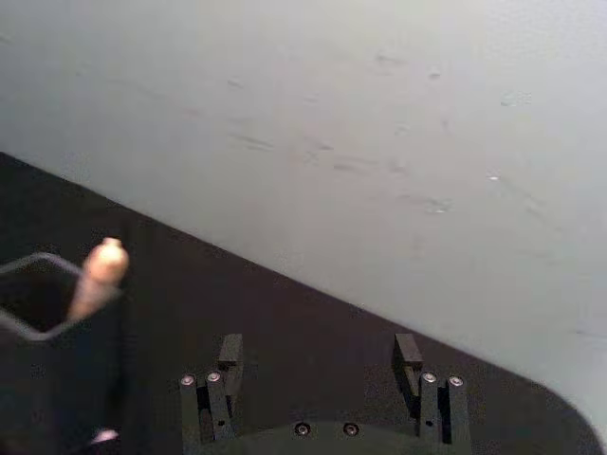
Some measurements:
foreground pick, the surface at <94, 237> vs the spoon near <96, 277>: spoon near <96, 277>
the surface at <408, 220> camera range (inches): 16.6
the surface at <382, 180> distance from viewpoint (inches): 16.4
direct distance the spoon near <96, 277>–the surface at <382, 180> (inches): 12.1
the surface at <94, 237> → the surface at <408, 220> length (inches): 15.2
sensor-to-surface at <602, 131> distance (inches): 13.0
